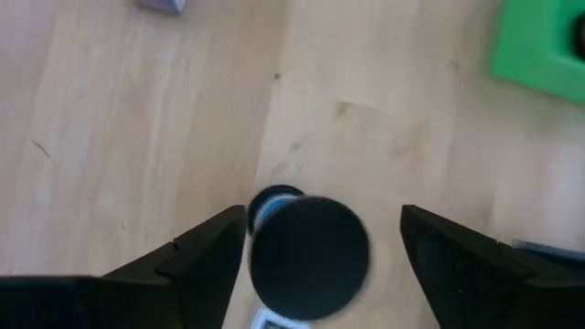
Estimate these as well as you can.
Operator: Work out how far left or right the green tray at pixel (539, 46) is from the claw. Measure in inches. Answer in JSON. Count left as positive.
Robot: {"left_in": -6}
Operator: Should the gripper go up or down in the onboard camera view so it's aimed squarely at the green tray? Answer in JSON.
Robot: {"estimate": "up"}
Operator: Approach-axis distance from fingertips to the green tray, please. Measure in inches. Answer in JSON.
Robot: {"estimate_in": 4}
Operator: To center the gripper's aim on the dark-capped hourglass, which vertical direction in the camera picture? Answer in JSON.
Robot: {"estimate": "down"}
